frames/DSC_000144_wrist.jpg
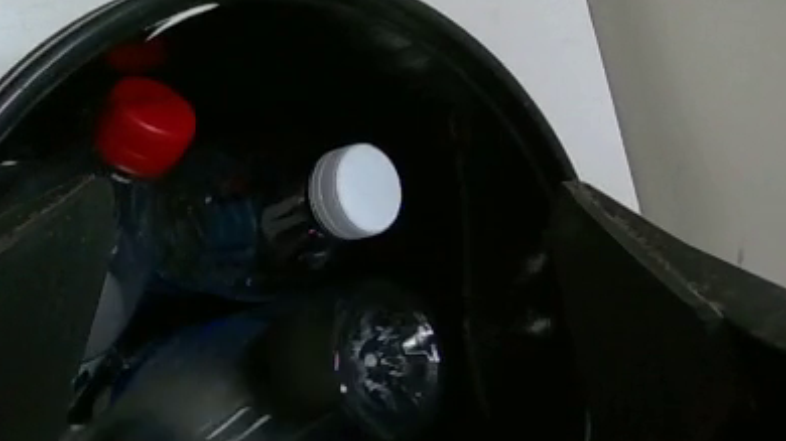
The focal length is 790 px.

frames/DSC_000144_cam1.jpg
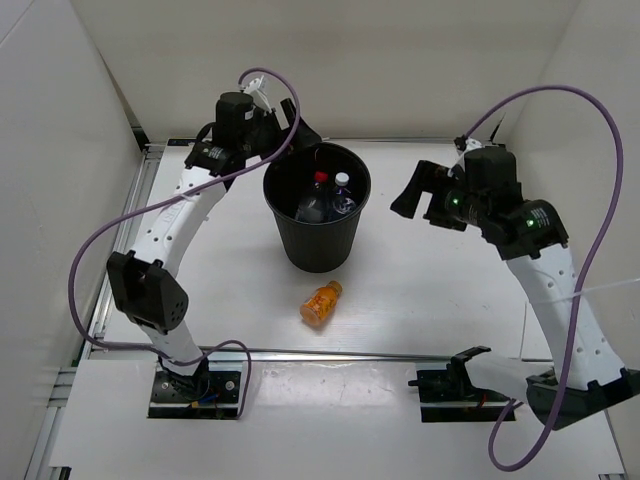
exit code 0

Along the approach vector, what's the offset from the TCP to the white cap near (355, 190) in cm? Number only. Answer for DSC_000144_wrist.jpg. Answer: 6.5
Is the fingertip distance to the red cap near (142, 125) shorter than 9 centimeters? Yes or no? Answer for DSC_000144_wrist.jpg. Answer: no
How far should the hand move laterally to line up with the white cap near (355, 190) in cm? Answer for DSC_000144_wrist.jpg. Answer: right by 0.4
